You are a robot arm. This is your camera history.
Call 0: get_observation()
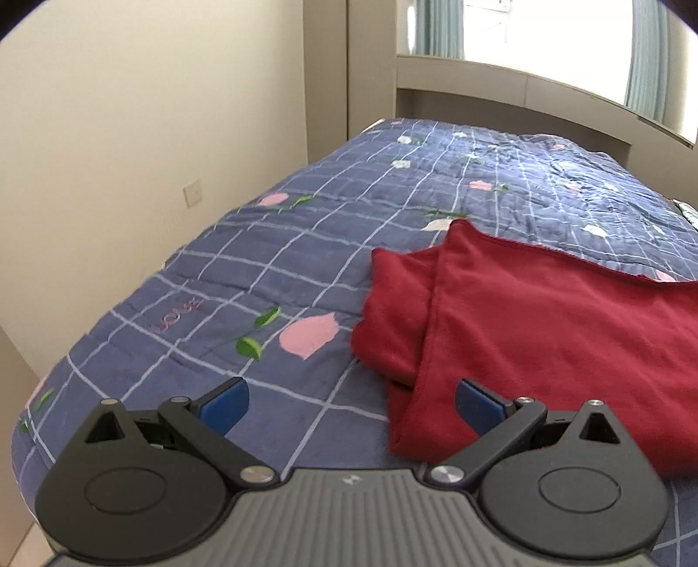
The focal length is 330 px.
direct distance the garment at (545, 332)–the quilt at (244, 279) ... 268 mm
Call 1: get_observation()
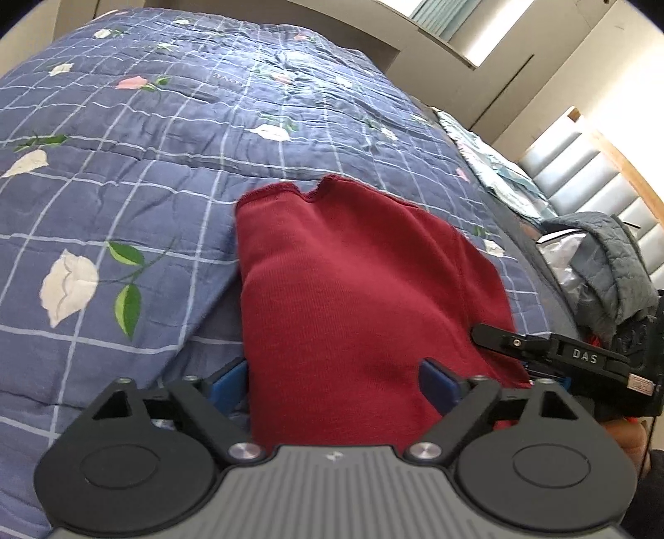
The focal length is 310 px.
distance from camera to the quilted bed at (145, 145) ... 236 mm
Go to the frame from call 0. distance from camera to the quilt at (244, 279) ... 298 mm
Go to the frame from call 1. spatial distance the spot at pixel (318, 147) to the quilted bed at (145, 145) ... 206 mm
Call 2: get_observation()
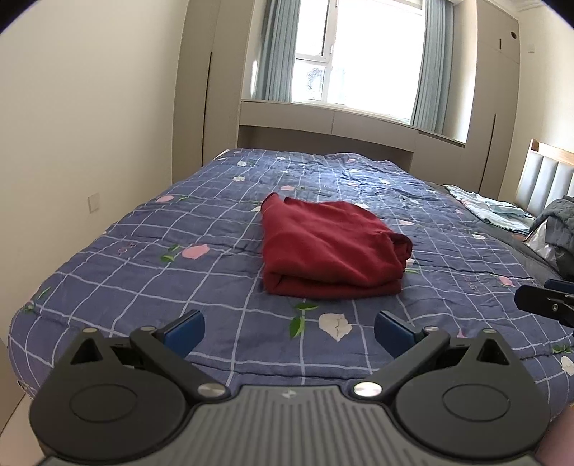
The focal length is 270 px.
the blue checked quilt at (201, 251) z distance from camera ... 405 mm
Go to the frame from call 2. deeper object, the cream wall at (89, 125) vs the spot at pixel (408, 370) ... the cream wall at (89, 125)
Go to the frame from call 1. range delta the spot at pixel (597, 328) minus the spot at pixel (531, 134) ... -1048 mm
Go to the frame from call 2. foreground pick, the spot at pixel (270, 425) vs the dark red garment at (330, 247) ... the spot at pixel (270, 425)
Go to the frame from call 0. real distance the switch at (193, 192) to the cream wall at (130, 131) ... 407 mm
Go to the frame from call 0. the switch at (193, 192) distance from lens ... 1146 mm
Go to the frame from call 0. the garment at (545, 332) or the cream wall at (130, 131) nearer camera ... the garment
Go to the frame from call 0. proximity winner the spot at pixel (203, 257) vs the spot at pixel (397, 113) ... the spot at pixel (203, 257)
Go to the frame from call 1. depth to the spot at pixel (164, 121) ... 266 mm
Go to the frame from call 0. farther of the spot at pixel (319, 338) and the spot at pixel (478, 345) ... the spot at pixel (319, 338)
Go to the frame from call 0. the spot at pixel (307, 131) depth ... 1810 mm
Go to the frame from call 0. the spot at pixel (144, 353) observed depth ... 219 mm
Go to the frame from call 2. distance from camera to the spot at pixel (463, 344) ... 78 mm
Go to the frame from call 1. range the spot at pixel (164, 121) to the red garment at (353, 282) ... 283 mm
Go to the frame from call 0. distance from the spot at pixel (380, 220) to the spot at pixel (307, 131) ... 1740 mm
